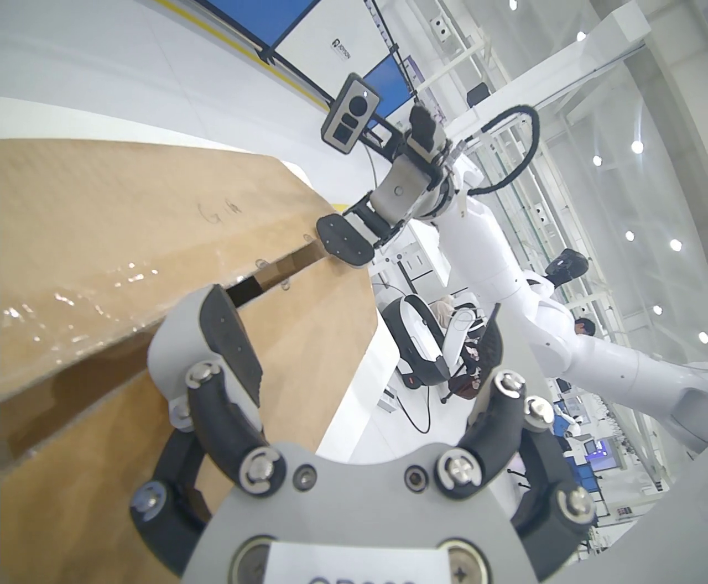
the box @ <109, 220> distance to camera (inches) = 5.0
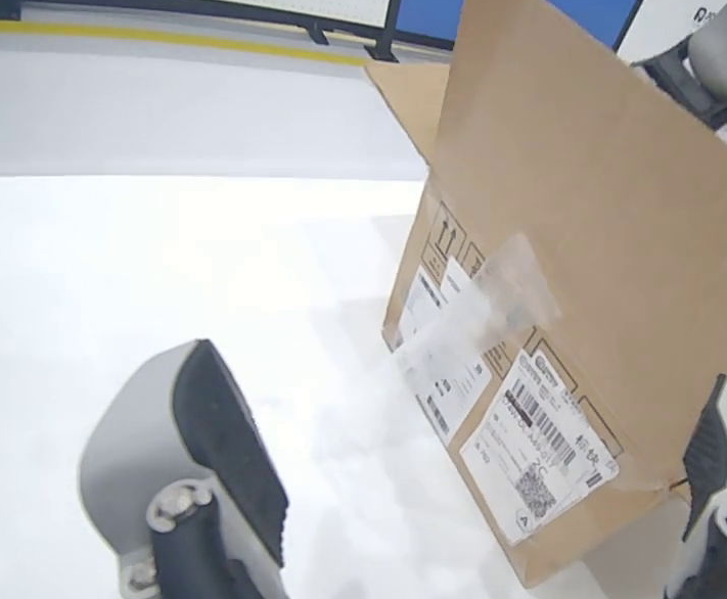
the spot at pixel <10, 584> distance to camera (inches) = 10.4
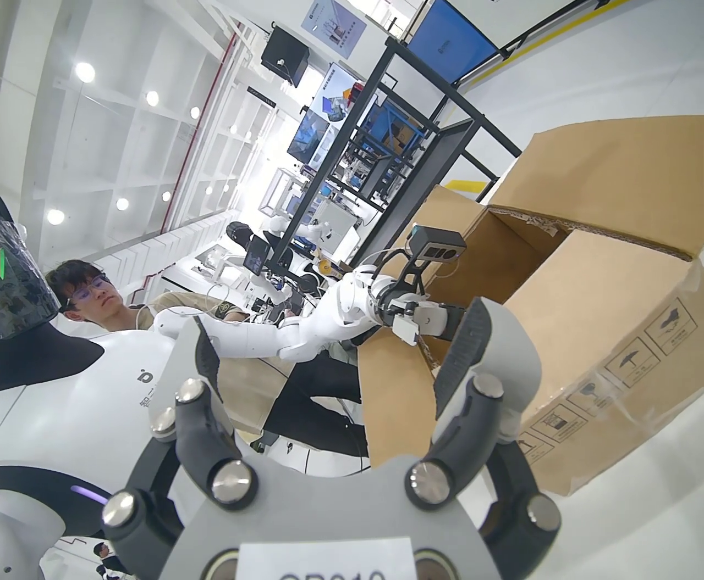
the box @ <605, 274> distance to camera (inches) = 8.7
